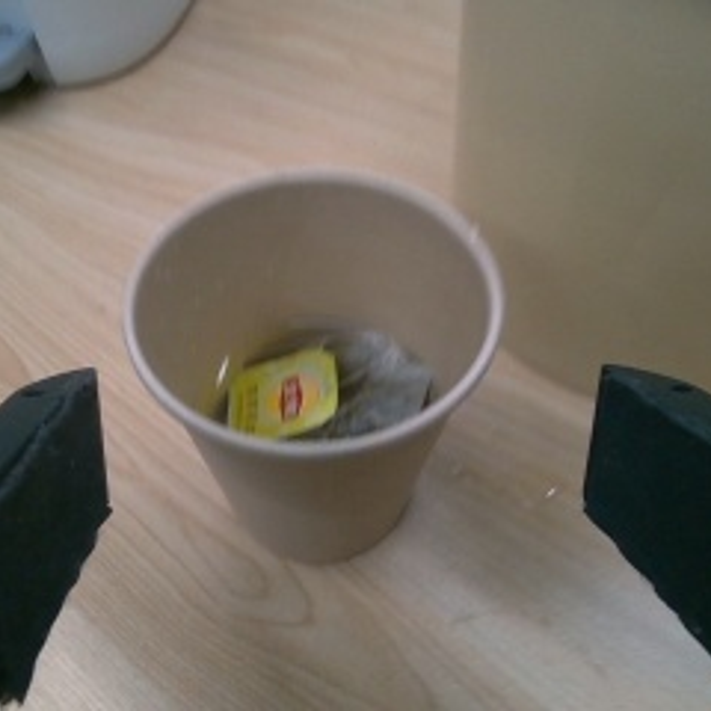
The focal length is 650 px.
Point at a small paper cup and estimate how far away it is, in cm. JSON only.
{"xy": [315, 401], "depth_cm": 17.1}
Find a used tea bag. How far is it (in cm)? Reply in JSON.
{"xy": [371, 380], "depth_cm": 17.6}
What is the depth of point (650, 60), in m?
0.125
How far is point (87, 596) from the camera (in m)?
0.175
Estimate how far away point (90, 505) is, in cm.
9.2
